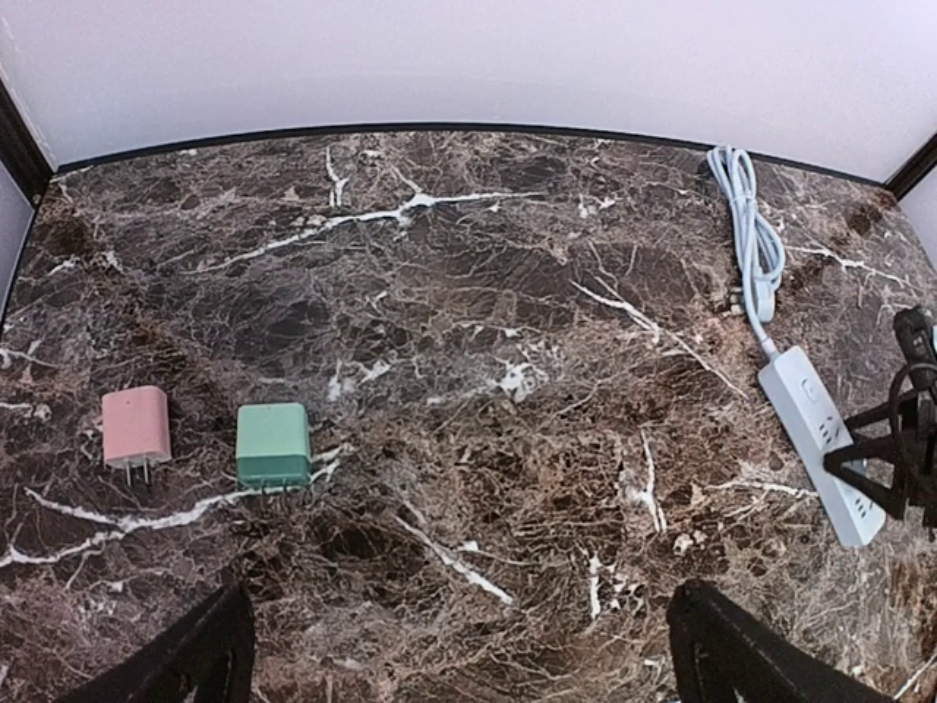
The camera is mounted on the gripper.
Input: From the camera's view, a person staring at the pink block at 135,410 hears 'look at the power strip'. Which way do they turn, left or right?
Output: right
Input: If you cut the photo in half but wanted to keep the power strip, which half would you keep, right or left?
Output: right
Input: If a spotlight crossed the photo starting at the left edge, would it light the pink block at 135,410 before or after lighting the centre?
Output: before
